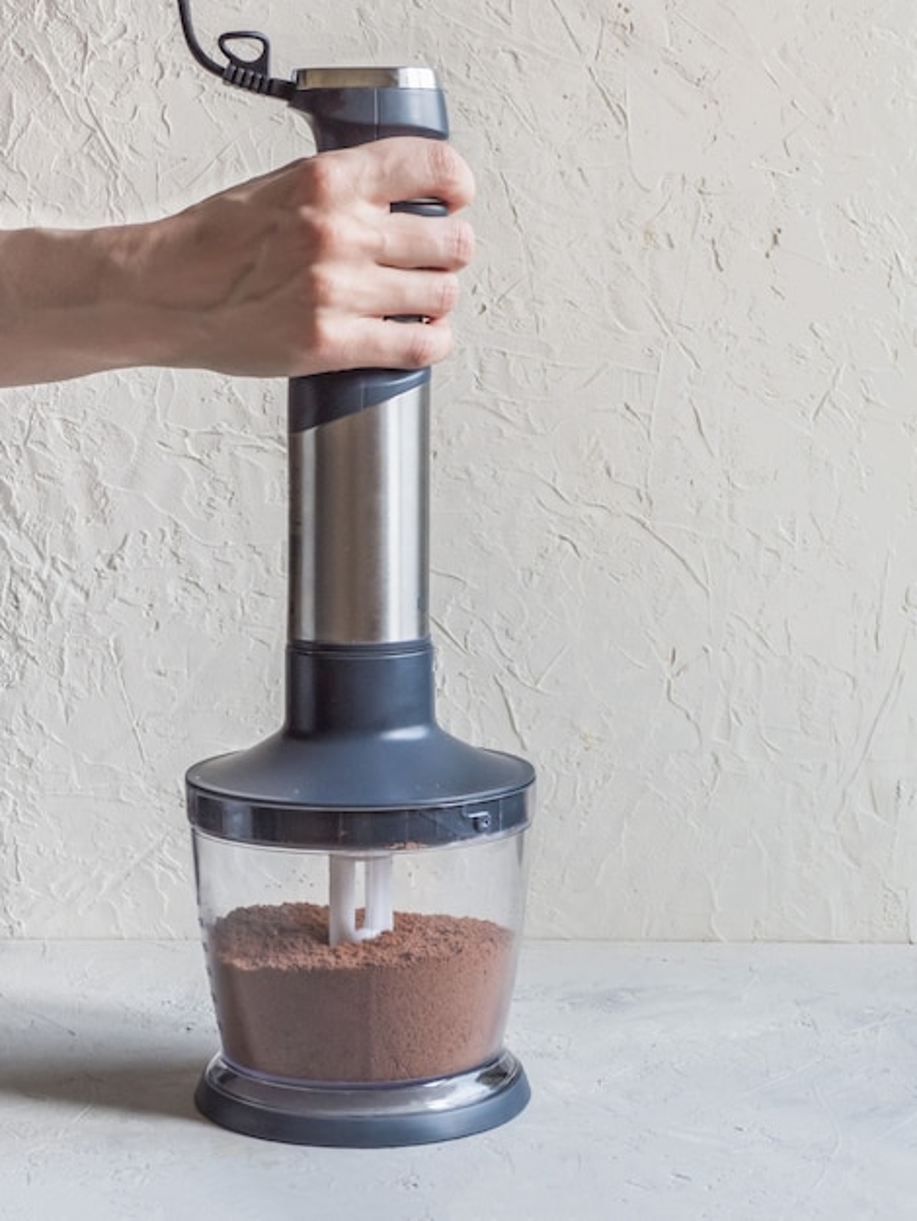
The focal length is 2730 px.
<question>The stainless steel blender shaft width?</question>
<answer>about 0.053 metres</answer>
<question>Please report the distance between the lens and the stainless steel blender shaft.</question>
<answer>about 1.056 metres</answer>
